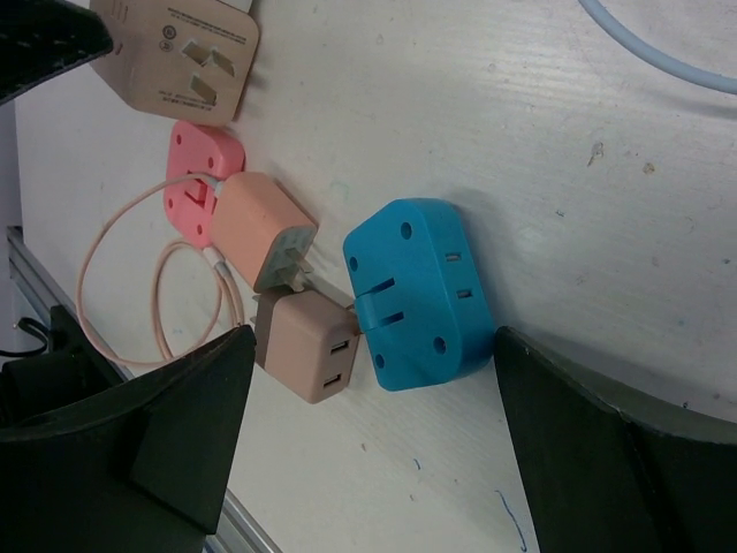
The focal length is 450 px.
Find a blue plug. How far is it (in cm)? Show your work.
Pixel: (426, 322)
Endpoints: (388, 204), (445, 382)
Size in the image = sqrt((445 - 388)^2 + (382 - 204)^2) = 187 px
Real size: about 6.3 cm
Distance = focal length * real size / size in the image = 450 * 6.3 / 187 = 15.2 cm
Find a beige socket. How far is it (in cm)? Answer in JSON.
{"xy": [180, 60], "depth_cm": 20.5}
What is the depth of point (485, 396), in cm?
17.0
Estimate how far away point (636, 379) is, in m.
0.135
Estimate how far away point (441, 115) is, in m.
0.166
